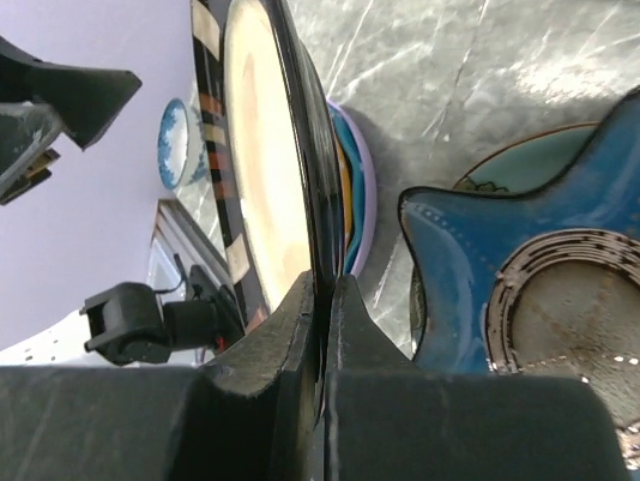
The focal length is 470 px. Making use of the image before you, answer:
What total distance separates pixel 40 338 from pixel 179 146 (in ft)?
0.95

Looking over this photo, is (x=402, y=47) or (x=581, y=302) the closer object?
(x=581, y=302)

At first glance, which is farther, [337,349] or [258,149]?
[258,149]

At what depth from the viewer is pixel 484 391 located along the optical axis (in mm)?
33

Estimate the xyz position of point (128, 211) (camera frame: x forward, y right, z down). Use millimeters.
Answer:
(808, -322, -49)

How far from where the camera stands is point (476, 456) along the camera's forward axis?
0.03 metres

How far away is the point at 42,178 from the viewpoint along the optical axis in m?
0.34

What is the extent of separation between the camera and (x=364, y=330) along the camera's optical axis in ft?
0.31

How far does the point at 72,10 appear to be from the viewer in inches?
24.98

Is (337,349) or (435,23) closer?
(337,349)

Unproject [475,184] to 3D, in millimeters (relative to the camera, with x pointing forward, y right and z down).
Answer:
(253, 85, -31)

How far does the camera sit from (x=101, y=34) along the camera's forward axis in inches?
26.11

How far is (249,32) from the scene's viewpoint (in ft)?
0.66

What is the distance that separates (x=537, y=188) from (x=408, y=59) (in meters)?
0.20

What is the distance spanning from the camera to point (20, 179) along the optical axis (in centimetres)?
30.2

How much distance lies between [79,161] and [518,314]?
0.70m

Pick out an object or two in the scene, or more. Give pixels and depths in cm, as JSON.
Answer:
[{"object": "small blue bowl", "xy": [176, 143], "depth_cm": 65.8}, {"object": "dark-rimmed beige plate", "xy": [251, 155], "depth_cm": 26.1}, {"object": "navy star plate", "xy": [574, 299], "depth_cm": 21.2}]

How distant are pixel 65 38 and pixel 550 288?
69.3 cm
